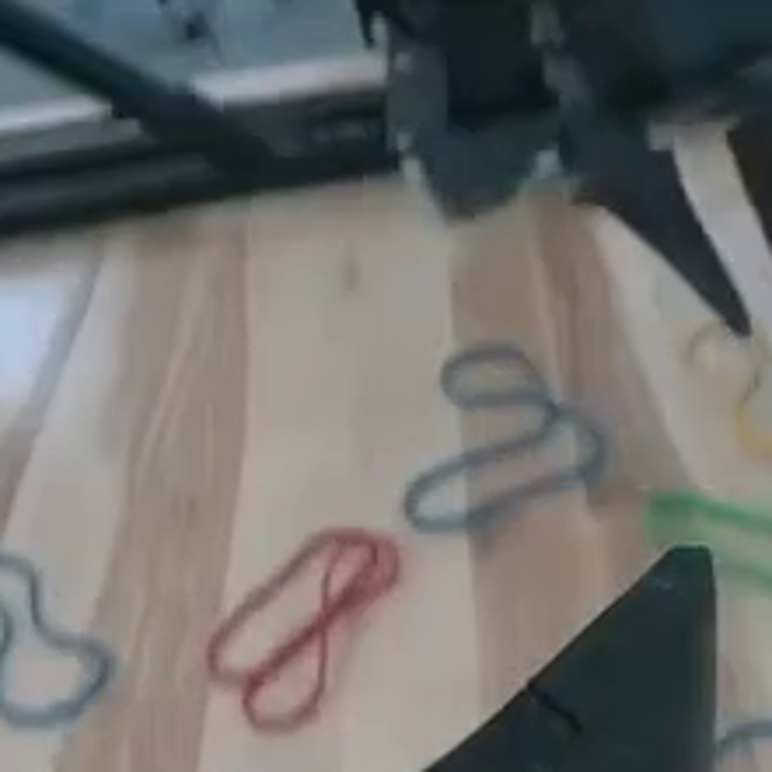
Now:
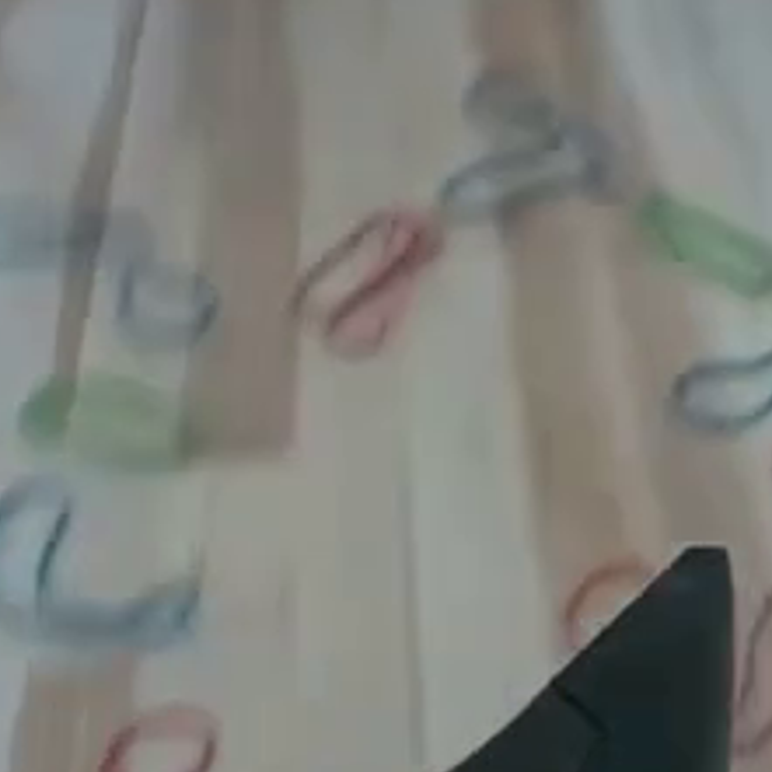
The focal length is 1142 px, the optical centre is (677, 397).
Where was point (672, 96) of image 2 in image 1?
[688, 361]
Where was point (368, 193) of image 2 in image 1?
[316, 508]
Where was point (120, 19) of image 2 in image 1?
[57, 319]
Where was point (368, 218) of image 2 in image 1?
[312, 540]
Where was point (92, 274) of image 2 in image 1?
out of view
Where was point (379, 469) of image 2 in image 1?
out of view
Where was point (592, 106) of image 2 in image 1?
[591, 381]
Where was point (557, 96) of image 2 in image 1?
[550, 371]
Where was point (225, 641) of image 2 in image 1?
out of view
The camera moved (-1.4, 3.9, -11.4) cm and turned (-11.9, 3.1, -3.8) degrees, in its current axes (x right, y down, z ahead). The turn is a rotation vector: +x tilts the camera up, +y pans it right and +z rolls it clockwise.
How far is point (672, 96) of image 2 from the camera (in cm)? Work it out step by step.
In image 1: (688, 361)
Lens distortion: small
With the camera's turn undone = (688, 361) rotated by (11.9, -3.1, 3.8) degrees = (636, 117)
Shift in x = 636 - 672 = -36 px
Pixels from centre = 636 - 677 = -41 px
Depth = (focal length · move right - pixels from centre · move ahead) / shift = (1142 · (-1.4) - (-41) · (-11.4)) / (-36) = (-1598.8 - 467.4) / (-36) = -2066.2 / (-36) = 57.4 cm
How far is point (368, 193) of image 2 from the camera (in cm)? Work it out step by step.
In image 1: (316, 508)
Lens distortion: small
With the camera's turn undone = (316, 508) rotated by (11.9, -3.1, 3.8) degrees = (246, 243)
Shift in x = 246 - 368 = -122 px
Pixels from centre = 246 - 677 = -431 px
Depth = (focal length · move right - pixels from centre · move ahead) / shift = (1142 · (-1.4) - (-431) · (-11.4)) / (-122) = (-1598.8 - 4913.4) / (-122) = -6512.2 / (-122) = 53.4 cm
